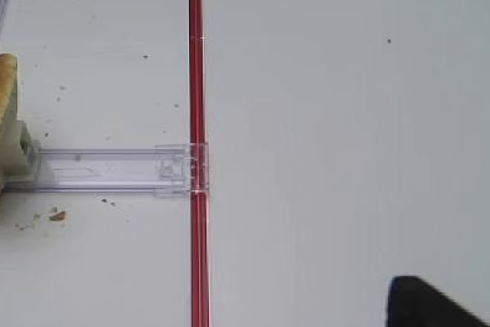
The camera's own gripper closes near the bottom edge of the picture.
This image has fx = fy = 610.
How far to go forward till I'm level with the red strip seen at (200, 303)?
The red strip seen at (200, 303): 197 millimeters.
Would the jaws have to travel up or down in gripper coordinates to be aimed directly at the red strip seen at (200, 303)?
Move down.
